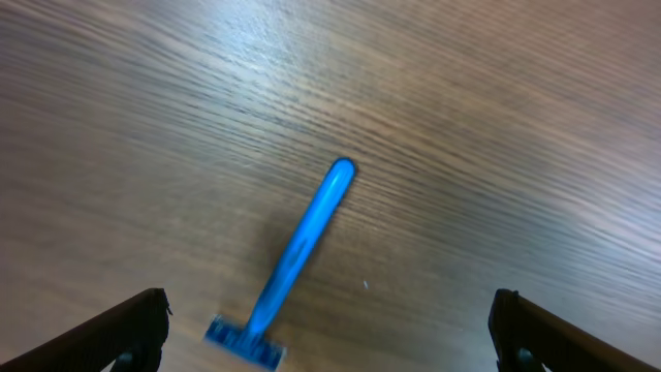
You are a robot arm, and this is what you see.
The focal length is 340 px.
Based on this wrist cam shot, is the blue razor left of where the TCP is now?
yes
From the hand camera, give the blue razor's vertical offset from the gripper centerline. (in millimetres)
70 millimetres down
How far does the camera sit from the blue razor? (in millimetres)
166 millimetres
